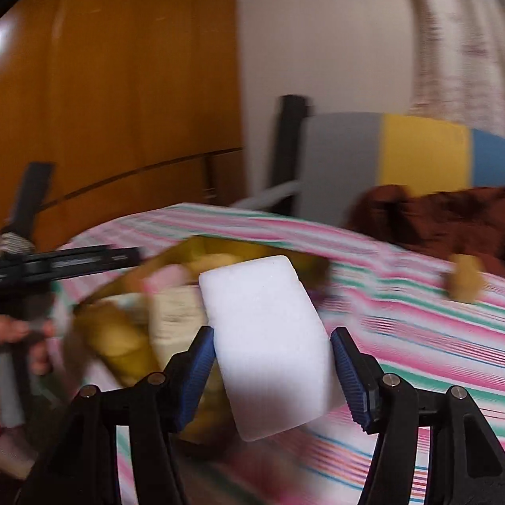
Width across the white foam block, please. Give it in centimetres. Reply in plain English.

Side to side, the width of the white foam block is about 5.4 cm.

